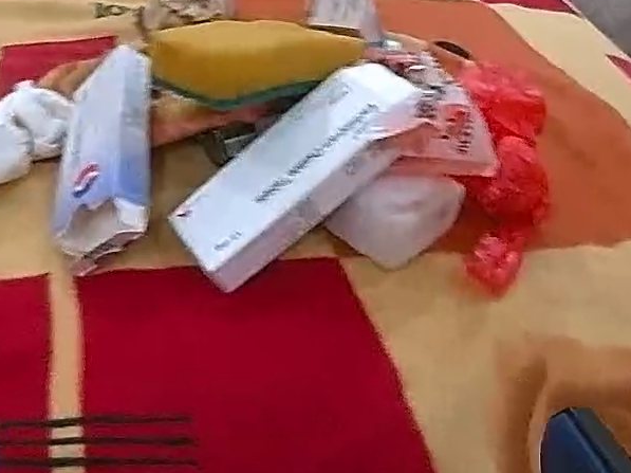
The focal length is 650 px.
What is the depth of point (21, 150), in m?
0.315
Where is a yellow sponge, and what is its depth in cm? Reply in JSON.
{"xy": [226, 66], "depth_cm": 28.3}
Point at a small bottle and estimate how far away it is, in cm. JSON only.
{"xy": [344, 3], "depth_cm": 33.3}
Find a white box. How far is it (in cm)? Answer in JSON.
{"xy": [320, 151], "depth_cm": 28.1}
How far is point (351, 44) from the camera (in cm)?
31.5
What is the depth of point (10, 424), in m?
0.223
